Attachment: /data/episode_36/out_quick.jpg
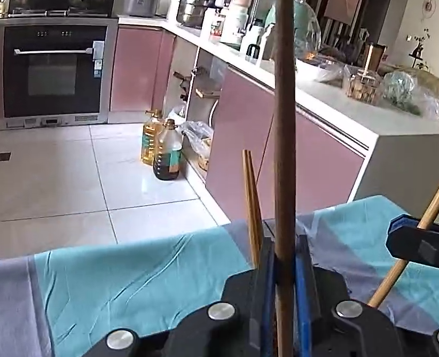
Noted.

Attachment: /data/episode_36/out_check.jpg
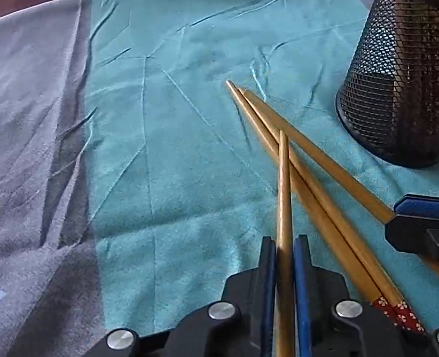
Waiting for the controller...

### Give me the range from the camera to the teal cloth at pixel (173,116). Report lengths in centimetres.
17.8 centimeters

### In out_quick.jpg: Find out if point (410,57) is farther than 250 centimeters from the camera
Yes

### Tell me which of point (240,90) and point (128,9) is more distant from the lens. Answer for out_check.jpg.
Point (128,9)

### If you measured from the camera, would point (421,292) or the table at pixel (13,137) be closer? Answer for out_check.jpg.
Point (421,292)

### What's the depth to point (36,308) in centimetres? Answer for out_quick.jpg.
27.5 centimeters

